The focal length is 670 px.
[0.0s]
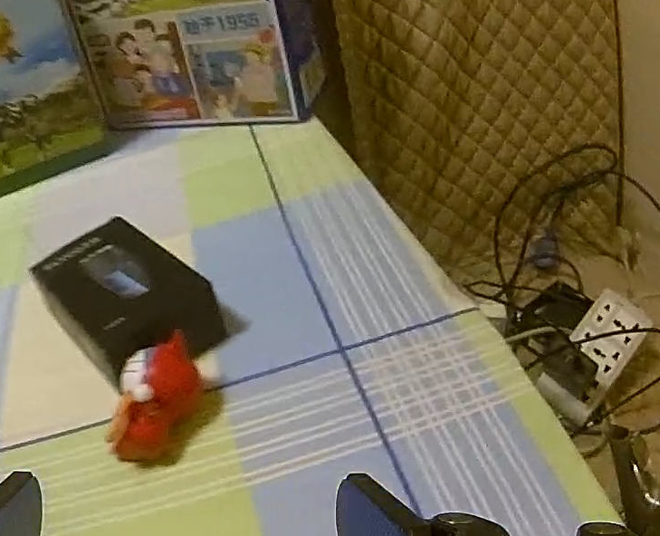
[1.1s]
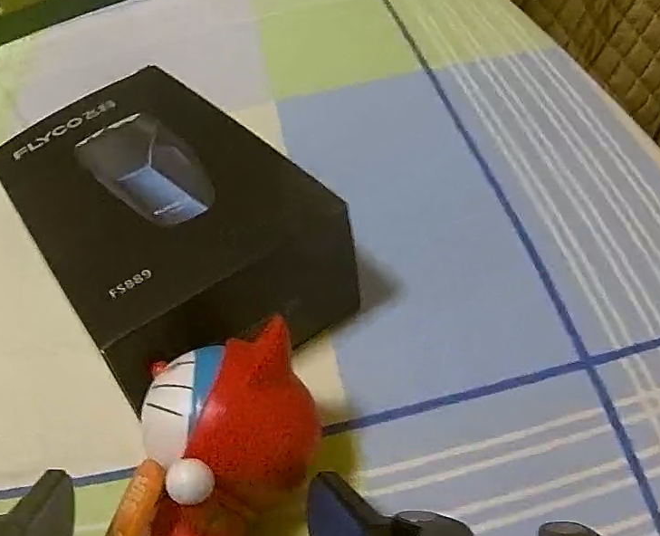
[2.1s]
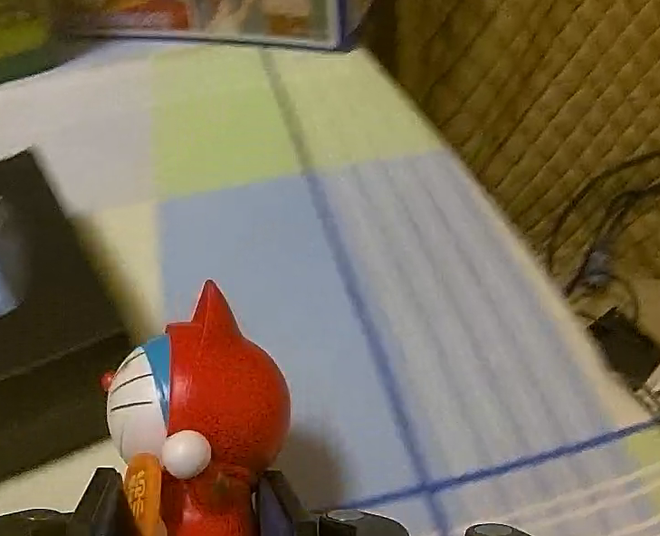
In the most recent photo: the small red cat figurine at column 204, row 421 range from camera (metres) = 0.130
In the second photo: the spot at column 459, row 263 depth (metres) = 0.230
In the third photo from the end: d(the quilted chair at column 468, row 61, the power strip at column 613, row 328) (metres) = 0.346
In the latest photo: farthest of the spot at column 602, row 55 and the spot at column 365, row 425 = spot at column 602, row 55
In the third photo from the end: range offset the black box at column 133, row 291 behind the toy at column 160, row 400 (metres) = 0.059
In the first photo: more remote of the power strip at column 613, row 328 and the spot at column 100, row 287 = power strip at column 613, row 328
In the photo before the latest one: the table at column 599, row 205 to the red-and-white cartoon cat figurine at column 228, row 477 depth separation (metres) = 0.102
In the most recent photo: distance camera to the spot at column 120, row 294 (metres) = 0.263
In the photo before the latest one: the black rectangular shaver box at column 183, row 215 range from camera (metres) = 0.192
